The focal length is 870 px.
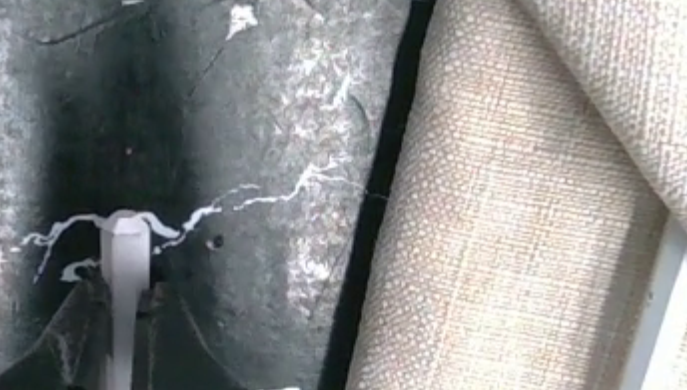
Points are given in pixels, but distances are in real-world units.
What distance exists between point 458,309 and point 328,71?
4.3cm

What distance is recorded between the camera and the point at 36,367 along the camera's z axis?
0.320ft

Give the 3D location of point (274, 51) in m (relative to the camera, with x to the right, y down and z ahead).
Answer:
(-0.011, -0.023, 0.141)

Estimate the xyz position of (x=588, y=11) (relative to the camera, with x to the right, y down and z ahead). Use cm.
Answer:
(3.1, -2.4, 12.1)

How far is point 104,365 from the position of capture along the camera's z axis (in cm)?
11.1

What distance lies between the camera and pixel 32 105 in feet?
0.44

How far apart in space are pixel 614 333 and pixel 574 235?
16 millimetres

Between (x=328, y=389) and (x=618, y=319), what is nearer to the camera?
(x=618, y=319)

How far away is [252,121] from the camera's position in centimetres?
14.4

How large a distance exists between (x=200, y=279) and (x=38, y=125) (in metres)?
0.04

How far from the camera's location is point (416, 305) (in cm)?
14.3

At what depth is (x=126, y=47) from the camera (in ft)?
0.45

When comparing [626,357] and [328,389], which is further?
[328,389]

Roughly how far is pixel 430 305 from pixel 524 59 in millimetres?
40

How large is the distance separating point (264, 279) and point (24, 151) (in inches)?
1.85

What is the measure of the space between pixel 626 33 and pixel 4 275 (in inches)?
4.03

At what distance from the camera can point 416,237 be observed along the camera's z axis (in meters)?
0.14

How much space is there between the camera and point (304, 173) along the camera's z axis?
0.15 meters

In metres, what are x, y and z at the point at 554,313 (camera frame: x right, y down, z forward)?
(0.031, 0.018, 0.140)

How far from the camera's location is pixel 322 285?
0.508ft

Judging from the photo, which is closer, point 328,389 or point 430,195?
point 430,195
